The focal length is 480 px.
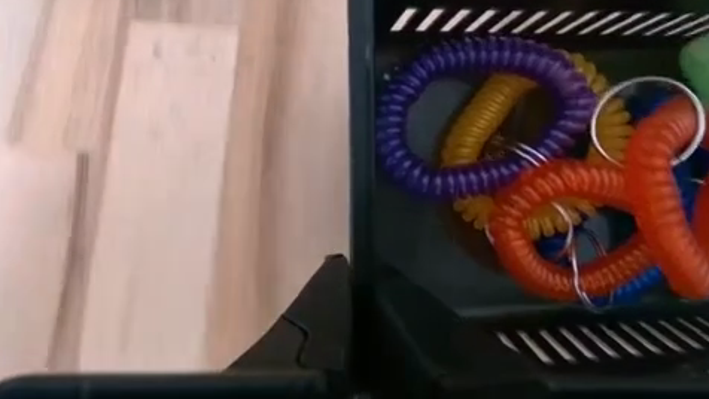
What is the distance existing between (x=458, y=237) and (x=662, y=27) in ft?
0.292

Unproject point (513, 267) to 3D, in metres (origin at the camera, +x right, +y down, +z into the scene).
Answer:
(0.049, 0.021, 0.155)

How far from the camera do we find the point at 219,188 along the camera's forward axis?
0.172 meters

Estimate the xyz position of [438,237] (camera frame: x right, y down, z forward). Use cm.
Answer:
(2.8, 1.3, 16.6)

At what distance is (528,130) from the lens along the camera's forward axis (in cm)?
16.1

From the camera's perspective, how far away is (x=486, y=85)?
154mm

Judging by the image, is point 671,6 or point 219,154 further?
point 219,154

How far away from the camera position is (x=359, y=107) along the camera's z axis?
3.40 inches

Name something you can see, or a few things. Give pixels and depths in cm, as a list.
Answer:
- black slotted basket (431, 322): 7.4 cm

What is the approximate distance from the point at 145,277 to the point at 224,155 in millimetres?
53

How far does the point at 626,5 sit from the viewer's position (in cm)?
13.9

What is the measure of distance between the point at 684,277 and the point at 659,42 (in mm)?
76

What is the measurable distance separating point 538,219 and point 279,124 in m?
0.093

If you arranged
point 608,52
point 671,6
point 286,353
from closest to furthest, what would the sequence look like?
point 286,353 < point 671,6 < point 608,52

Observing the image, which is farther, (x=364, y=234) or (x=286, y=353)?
(x=364, y=234)

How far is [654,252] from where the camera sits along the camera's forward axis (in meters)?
0.152

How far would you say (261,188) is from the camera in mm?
173

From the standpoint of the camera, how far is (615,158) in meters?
0.154
